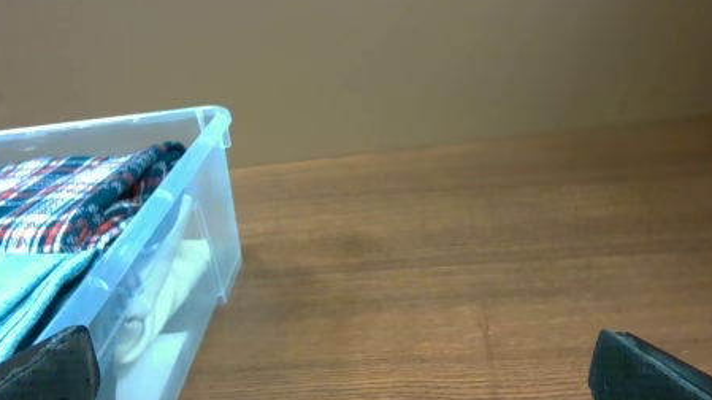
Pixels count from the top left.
- Would you say the container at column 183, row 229 is less than 0.2 m from the gripper's fingertips? Reply YES or NO.
- NO.
- Which way, and how far, should the hand shift sideways to be centered on the plaid cloth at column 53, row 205?
- Left by 0.19 m.
- Advance the TCP 0.43 m along its approach direction: would it remain short of the plaid cloth? Reply YES or NO.
- NO.
